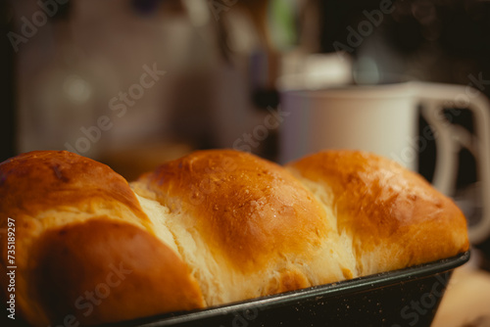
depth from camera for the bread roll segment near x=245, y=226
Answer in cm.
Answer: 27.2 cm
